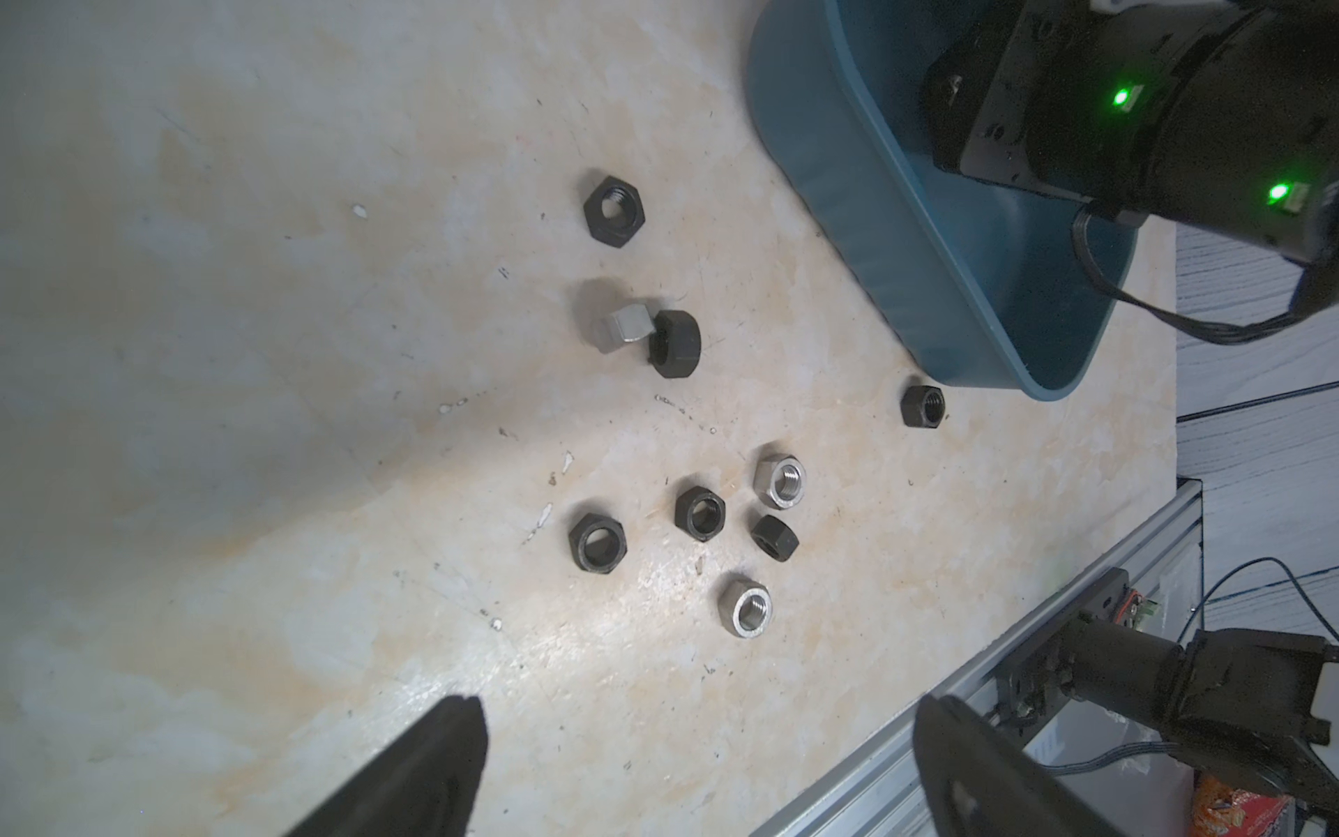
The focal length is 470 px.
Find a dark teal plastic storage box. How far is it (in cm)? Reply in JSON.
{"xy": [955, 286], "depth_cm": 20.6}
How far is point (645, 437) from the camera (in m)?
0.204
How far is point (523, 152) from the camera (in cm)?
17.3
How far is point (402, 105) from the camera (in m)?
0.155
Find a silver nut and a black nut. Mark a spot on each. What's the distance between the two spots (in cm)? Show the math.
Silver nut: at (746, 600), depth ≈ 23.1 cm
Black nut: at (616, 216), depth ≈ 18.8 cm
Difference across the image ≈ 16.8 cm
Depth difference = 23.1 − 18.8 = 4.3 cm
Distance = √(difference across the image² + depth difference²) = √(16.8² + 4.3²) = 17.3 cm
